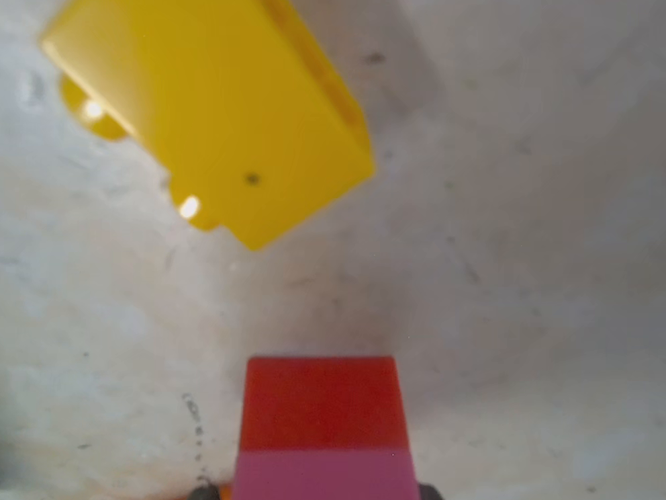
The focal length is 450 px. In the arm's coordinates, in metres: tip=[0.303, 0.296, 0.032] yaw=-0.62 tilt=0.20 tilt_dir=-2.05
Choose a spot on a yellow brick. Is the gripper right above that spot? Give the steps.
Yellow brick: pixel (205, 70)
Where the gripper would land: (317, 404)
Error right in the picture ≈ -0.012 m
Error up in the picture ≈ 0.082 m
Picture right, in the arm's axes = (cos(yaw), sin(yaw)) = (cos(-0.62), sin(-0.62)) = (0.814, -0.581)
Picture up, in the arm's axes = (-sin(yaw), cos(yaw)) = (0.581, 0.814)
Move = error right * picture right + error up * picture up = -0.012 * (0.814, -0.581) + 0.082 * (0.581, 0.814) = (0.038, 0.074) m
Target = tip + move = (0.303, 0.296) + (0.038, 0.074) = (0.341, 0.370) m
Length of the move = sqrt(0.038^2 + 0.074^2) = 0.083 m
Lined up (within 0.02 m)? 0.083 >= 0.02, so no
